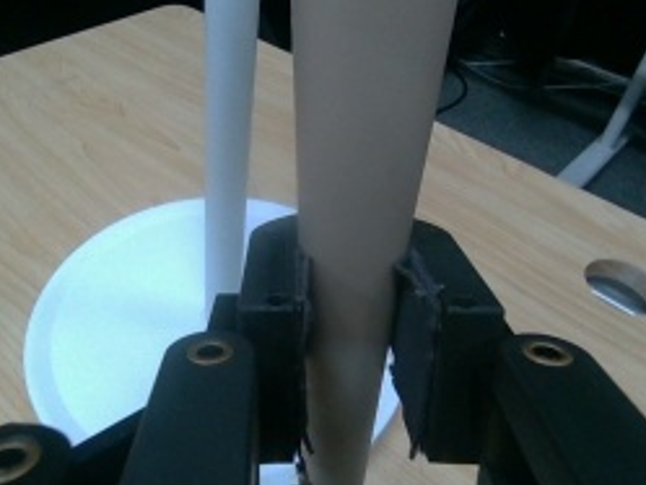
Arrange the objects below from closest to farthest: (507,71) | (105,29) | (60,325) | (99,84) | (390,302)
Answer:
1. (390,302)
2. (60,325)
3. (99,84)
4. (105,29)
5. (507,71)

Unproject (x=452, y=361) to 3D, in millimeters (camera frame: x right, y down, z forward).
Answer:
(17, 16, 77)

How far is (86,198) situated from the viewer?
1.291 ft

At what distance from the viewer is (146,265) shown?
0.338 meters

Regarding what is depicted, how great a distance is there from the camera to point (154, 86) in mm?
514

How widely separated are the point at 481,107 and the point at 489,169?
55.54 inches

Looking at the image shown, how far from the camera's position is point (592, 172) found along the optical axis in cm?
151.5

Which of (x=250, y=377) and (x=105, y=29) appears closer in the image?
(x=250, y=377)

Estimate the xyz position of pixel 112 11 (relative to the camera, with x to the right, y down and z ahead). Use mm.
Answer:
(-587, -645, 1533)

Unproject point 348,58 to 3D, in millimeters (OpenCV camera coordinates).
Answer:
(3, -22, 66)

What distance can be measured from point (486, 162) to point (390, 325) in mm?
405

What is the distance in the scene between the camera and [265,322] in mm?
75

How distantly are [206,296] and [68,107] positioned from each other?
0.276 meters

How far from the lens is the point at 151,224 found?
1.196 ft

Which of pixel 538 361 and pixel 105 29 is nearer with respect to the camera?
pixel 538 361

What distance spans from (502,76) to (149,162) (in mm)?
1735

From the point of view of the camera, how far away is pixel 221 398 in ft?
0.204

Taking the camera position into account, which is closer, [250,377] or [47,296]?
[250,377]

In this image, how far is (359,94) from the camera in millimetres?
69

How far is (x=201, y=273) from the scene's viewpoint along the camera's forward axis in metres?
0.338

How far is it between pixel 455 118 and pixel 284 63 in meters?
1.250

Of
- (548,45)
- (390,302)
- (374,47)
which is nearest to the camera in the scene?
(374,47)
